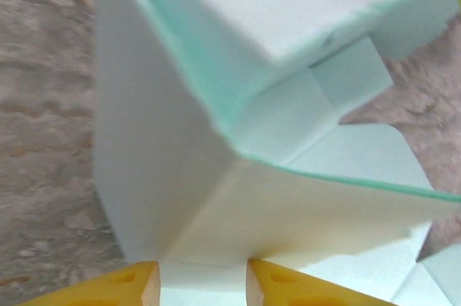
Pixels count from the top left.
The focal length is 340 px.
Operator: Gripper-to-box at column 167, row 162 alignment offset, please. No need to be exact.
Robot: Left: 7 millimetres / up: 42 millimetres
